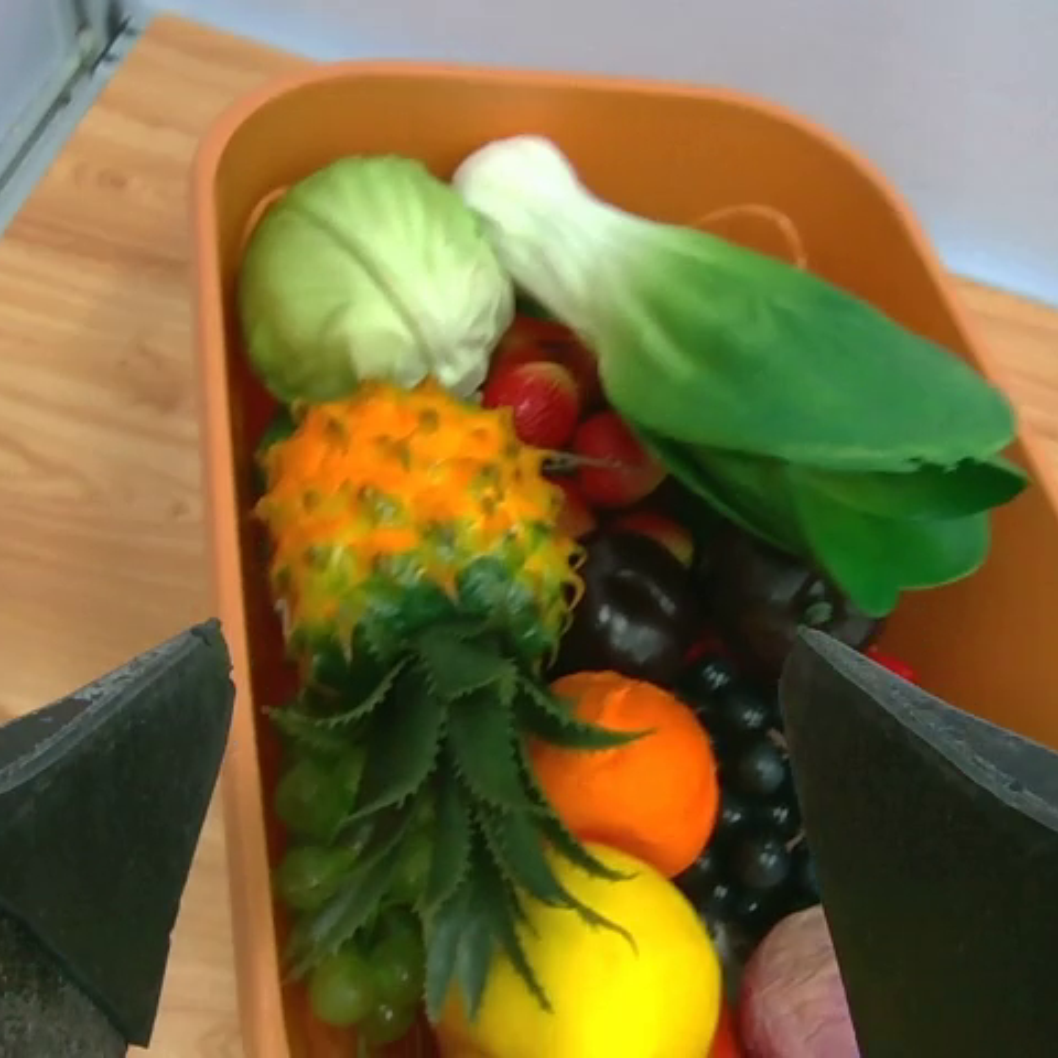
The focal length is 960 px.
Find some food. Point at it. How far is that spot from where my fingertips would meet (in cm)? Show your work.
Where the fingertips would meet: pixel (506, 649), depth ≈ 14.9 cm
Food: pixel (371, 276), depth ≈ 31.3 cm
Ahead = object depth − fingertip depth = 31.3 − 14.9 = 16.4 cm
Right of the fingertips ≈ -4.6 cm
Down from the fingertips ≈ -10.4 cm
Total distance = √(ahead² + right² + down²) = √(16.4² + (-4.6)² + (-10.4)²) = 20.0 cm
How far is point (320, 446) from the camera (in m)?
0.280
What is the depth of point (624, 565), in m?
0.327
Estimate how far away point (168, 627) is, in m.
0.401
